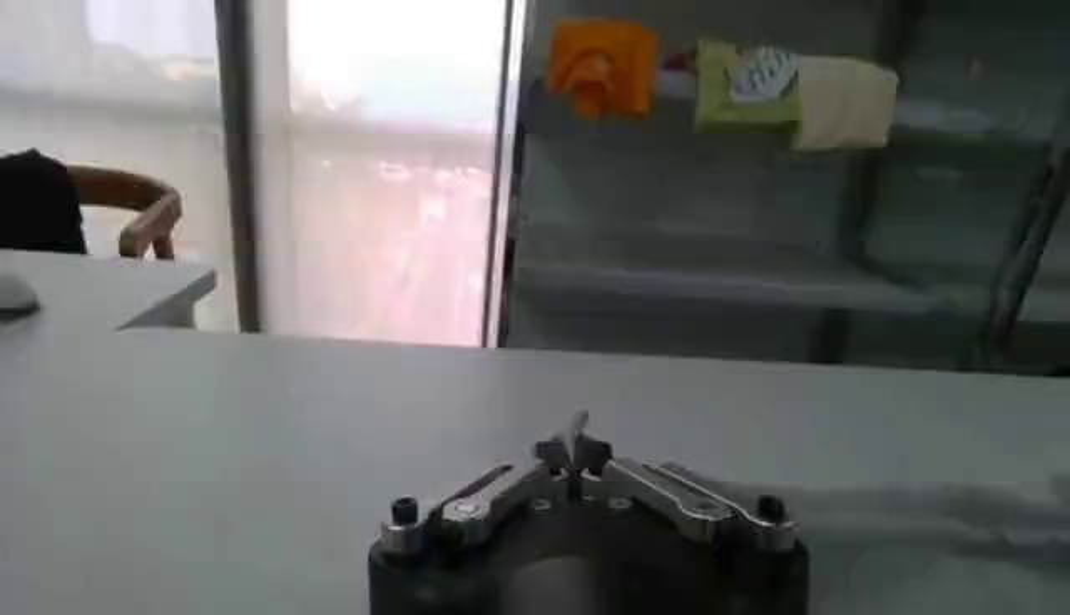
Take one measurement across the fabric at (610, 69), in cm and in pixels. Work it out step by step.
Physical size ≈ 17.3 cm
Opposite edges: (551, 64), (652, 74)
Apparent size = √((652 - 551)² + (74 - 64)²) = 101 px
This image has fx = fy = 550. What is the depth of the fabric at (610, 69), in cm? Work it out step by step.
Distance = focal length · physical size / apparent size = 550 · 17.3 / 101 = 94.2 cm
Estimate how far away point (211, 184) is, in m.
1.51
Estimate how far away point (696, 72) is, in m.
0.96
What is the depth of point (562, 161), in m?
1.33
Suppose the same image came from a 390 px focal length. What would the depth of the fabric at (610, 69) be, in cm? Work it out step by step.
Distance = focal length · physical size / apparent size = 390 · 17.3 / 101 = 66.8 cm
